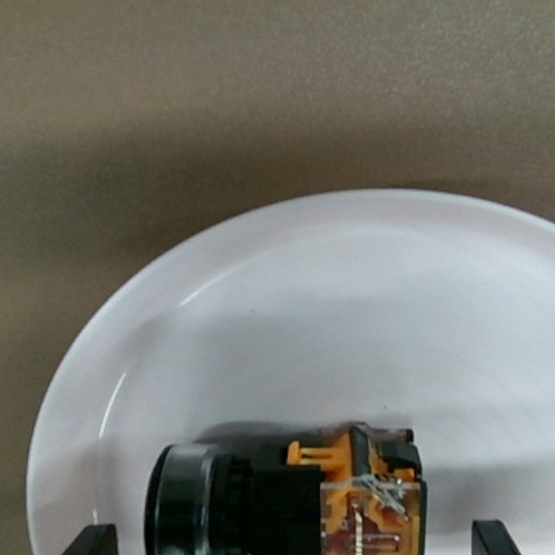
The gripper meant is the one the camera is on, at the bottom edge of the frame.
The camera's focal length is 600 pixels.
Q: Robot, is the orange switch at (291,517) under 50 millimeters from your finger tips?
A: Yes.
